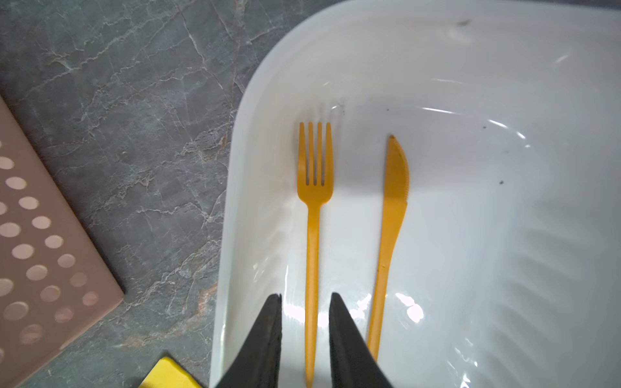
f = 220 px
Along the viewing direction, how far away is the spot at pixel x=345, y=125 (cm)? Reply in plain English. Answer: Approximately 13 centimeters.
Taking depth into account, what's the distance between the spot at pixel x=91, y=355 and the spot at pixel x=522, y=217 (cm)? Reply in plain English. Answer: I'd say 35 centimeters.
The spot at pixel x=68, y=106 from the spot at pixel x=345, y=125, distance (cm)? Reply in plain English. Answer: Around 20 centimeters.
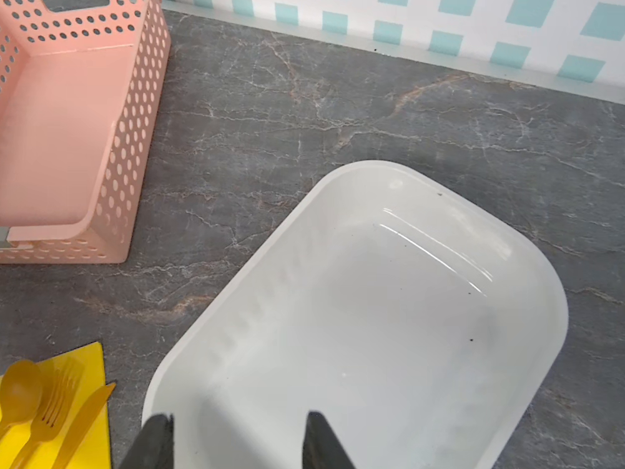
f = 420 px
Along the viewing direction, how far away is the spot at pixel x=519, y=340 (cm)? Reply in plain English. Answer: Approximately 30 centimeters.
Taking depth into account, what's the distance between the spot at pixel x=519, y=340 and the spot at pixel x=534, y=143 (cm)? Reply in plain English. Answer: I'd say 17 centimeters.
The spot at pixel x=4, y=59 from the spot at pixel x=519, y=270, distance (cm)? Reply in plain English. Answer: Around 55 centimeters.
